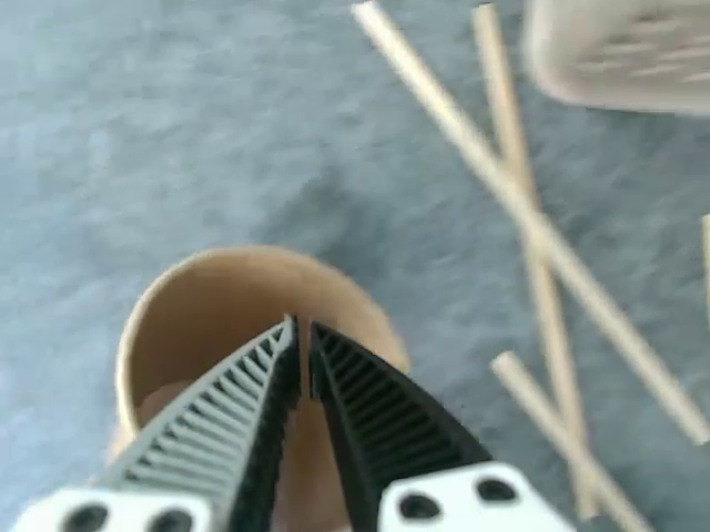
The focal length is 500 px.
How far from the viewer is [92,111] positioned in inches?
7.66

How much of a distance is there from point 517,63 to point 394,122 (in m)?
0.05

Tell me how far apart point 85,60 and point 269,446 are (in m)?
0.17

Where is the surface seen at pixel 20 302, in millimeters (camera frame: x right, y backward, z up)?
(-134, -201, -14)

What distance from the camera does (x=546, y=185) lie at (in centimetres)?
18.0

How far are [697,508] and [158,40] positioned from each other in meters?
0.27

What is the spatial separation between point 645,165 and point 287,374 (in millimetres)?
147

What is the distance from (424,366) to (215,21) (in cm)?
15.1

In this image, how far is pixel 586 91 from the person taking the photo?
17.3 centimetres

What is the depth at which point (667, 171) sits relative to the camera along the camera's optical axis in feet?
0.58

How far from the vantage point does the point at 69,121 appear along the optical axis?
196 millimetres

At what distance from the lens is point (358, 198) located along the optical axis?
186mm

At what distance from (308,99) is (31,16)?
0.12 m

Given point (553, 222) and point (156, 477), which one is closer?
point (156, 477)

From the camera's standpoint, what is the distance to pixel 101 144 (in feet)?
0.64

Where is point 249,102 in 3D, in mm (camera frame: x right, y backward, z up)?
(-39, -188, 62)

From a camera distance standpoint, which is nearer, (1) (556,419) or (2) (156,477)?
(2) (156,477)

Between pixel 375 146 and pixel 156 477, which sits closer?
pixel 156 477

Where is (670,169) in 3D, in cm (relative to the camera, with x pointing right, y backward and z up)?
(11.1, -17.6, 3.5)

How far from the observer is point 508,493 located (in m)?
0.08

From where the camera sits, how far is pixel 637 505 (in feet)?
0.60
